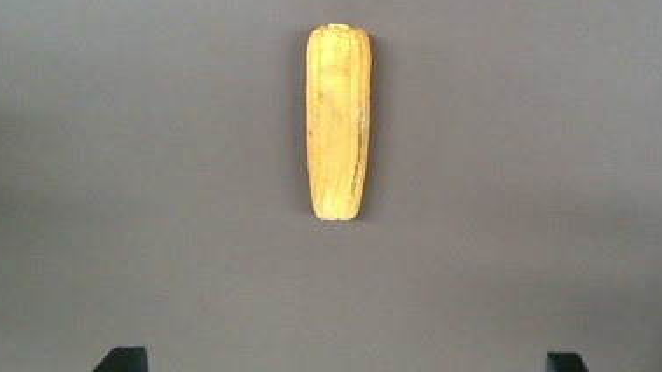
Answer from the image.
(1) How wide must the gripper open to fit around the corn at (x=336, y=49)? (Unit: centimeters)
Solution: My estimate is 4.7 cm.
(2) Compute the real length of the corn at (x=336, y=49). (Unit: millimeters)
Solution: around 151 mm
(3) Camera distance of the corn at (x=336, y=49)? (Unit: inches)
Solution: The corn at (x=336, y=49) sits about 20.0 in away.
